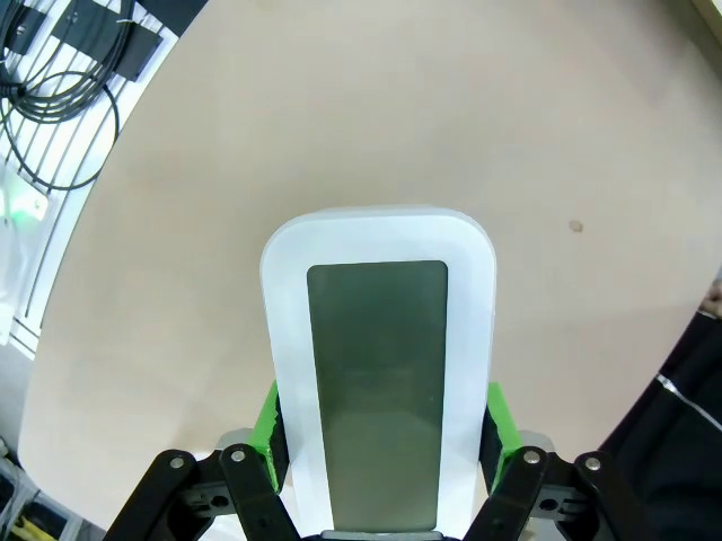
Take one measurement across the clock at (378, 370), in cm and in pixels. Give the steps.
True size: about 6.1 cm
Edge pixels: (276, 370), (488, 372)
Size in pixels = sqrt((488 - 276)^2 + (372 - 370)^2) = 212 px
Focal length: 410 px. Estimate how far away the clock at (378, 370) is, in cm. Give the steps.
Depth = focal length * true size / size in pixels = 410 * 6.1 / 212 = 11.8 cm
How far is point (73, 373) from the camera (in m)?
0.312
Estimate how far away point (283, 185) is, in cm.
29.3
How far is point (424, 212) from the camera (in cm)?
10.4
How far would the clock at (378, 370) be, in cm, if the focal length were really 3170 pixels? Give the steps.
Depth = focal length * true size / size in pixels = 3170 * 6.1 / 212 = 91.2 cm
